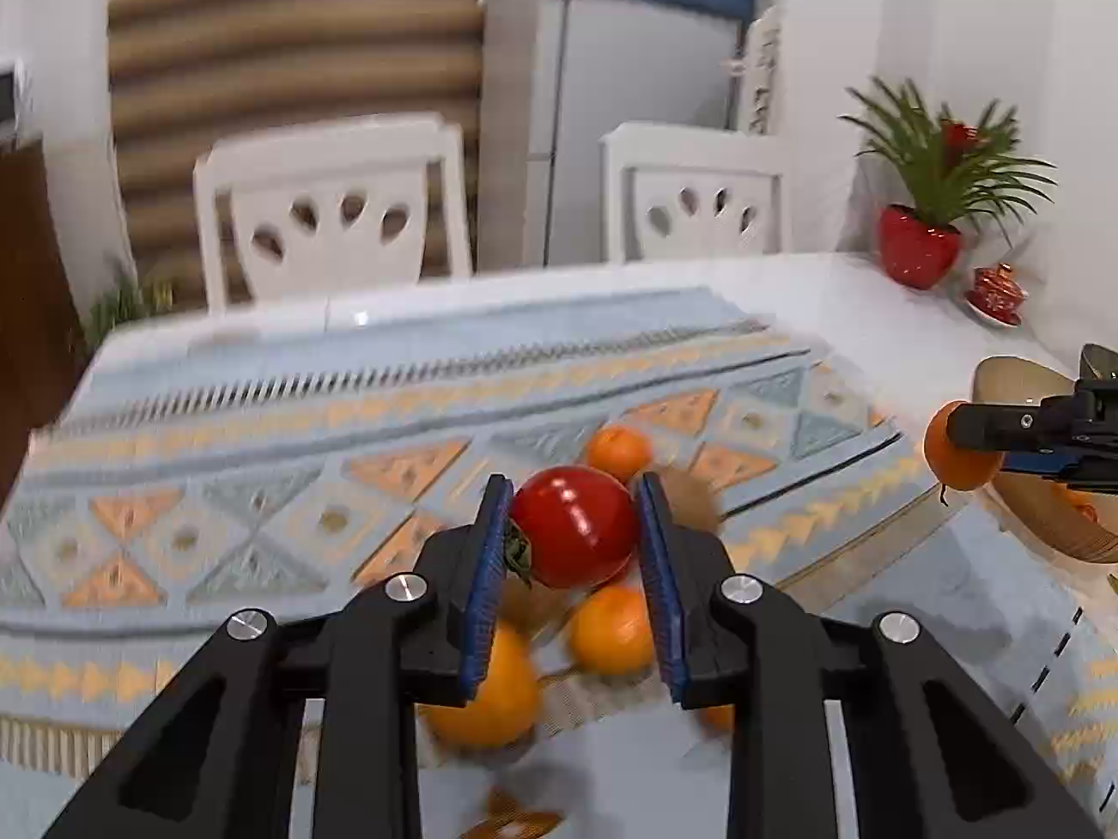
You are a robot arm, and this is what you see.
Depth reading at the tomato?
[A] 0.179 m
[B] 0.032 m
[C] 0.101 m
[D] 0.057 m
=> C
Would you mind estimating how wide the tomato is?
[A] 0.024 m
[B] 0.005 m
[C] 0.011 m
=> A
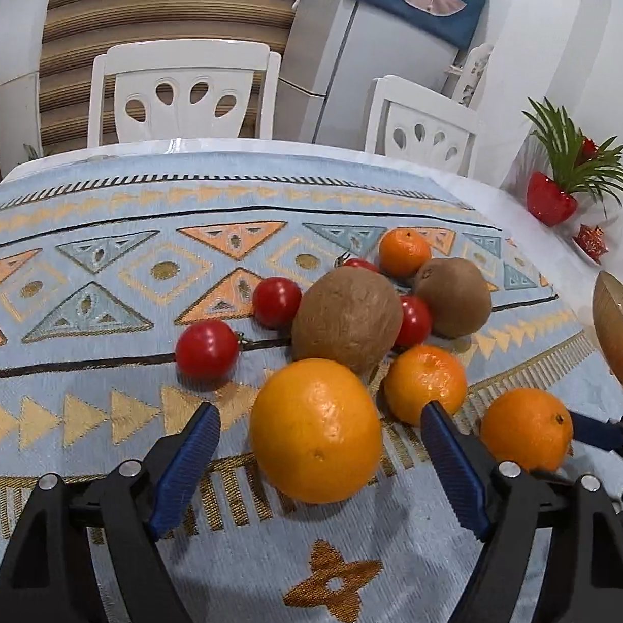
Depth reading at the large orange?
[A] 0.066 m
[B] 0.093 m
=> B
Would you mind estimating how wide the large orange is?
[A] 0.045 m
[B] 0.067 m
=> A
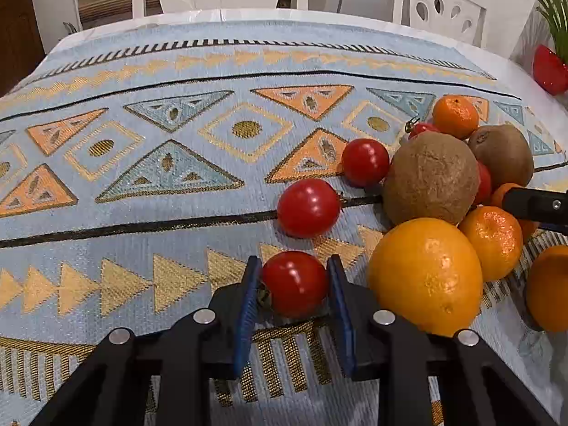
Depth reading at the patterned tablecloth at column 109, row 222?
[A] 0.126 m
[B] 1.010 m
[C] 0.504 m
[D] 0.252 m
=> A
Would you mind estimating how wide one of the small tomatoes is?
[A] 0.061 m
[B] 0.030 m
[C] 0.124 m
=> B
